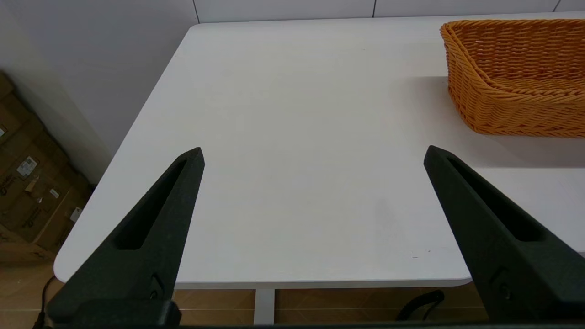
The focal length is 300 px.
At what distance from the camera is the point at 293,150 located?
1.288 feet

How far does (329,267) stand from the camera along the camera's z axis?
28.4cm

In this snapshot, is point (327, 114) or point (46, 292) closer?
point (327, 114)

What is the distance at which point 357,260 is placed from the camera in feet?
0.945

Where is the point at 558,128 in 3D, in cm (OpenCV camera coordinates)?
(34.3, -5.3, 38.3)

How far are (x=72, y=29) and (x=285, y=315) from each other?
0.954m

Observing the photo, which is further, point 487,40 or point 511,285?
point 487,40

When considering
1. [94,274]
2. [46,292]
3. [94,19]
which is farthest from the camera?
[46,292]

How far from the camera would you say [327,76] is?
1.691 feet

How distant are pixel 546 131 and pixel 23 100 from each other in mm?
1298

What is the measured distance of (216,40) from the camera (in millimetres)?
616

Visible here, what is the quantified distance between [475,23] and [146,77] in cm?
77.4

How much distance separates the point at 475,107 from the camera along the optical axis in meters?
0.383

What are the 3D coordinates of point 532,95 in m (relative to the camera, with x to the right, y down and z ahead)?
(0.271, -0.085, 0.337)

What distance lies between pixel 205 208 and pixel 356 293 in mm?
750

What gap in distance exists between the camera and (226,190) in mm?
349

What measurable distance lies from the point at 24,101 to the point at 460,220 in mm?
1228

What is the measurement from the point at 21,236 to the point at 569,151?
1.391 meters

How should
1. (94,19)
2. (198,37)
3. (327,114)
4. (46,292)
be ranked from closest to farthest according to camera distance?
1. (327,114)
2. (198,37)
3. (94,19)
4. (46,292)

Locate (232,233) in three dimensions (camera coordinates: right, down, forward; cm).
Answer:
(-6.8, 6.8, 31.1)

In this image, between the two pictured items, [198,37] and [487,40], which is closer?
[487,40]

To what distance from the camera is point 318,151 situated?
0.392m

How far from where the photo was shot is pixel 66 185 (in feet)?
3.631
